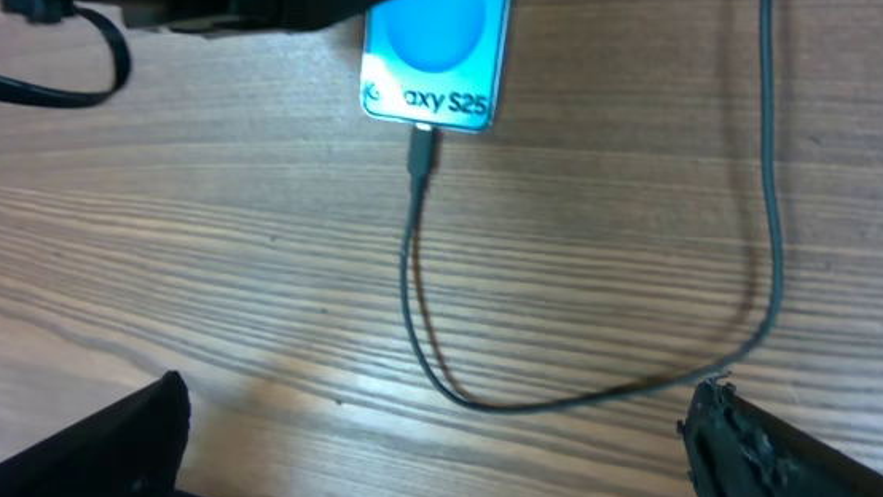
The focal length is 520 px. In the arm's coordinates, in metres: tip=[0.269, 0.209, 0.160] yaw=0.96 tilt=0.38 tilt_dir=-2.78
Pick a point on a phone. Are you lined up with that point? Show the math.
Phone: at (437, 27)
Spot straight below the gripper: (550, 218)
Offset right in the picture ≈ -0.057 m
Offset up in the picture ≈ 0.090 m
Picture right, in the arm's axes = (cos(yaw), sin(yaw)) = (cos(0.96), sin(0.96)) = (0.574, 0.819)
Picture up, in the arm's axes = (-sin(yaw), cos(yaw)) = (-0.819, 0.574)
Move = offset right · picture right + offset up · picture up = -0.057 · (0.574, 0.819) + 0.090 · (-0.819, 0.574) = (-0.106, 0.005) m
New position = tip + move = (0.269, 0.209) + (-0.106, 0.005) = (0.163, 0.214) m
Length of the move = √((-0.106)² + 0.005²) = 0.106 m
Lined up (within 0.02 m)? 0.106 ≥ 0.02, so no
